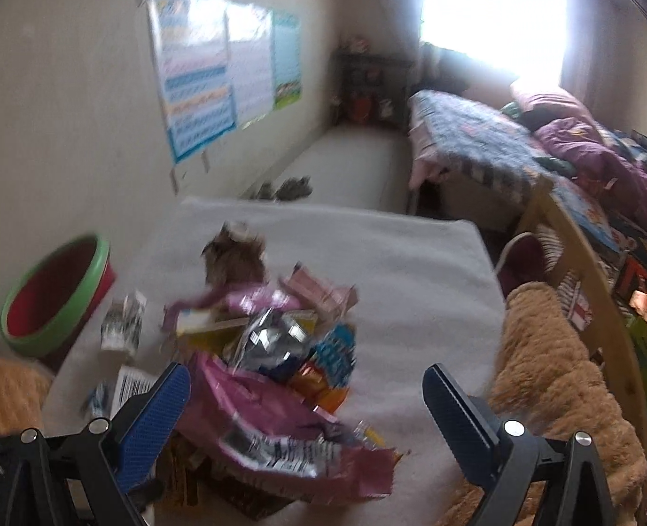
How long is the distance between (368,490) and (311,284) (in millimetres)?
202

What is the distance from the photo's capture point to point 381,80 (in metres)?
2.249

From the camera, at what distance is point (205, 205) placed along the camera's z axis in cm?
48.0

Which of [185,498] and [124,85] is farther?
[124,85]

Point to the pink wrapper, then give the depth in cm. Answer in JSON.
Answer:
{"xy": [268, 421], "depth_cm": 16.3}

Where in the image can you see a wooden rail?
(588, 262)

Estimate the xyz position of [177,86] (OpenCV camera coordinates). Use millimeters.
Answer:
(-435, -560, 684)

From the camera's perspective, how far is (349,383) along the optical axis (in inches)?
9.91

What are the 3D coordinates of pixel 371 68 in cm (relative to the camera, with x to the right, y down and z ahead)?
(46.5, -179.8, 219.9)

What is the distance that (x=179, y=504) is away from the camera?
14.1 cm

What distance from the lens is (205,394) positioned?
155 mm

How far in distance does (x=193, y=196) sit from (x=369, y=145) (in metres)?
1.503

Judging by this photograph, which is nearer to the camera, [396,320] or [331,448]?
[331,448]

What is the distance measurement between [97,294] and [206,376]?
27.4cm

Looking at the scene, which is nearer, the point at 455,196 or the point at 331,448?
the point at 331,448

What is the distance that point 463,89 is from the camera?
6.867 ft

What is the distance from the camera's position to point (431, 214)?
681 millimetres

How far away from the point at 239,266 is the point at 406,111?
102.35 inches

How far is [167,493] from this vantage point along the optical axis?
0.465ft

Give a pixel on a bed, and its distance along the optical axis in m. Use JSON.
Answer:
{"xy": [493, 139], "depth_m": 0.845}
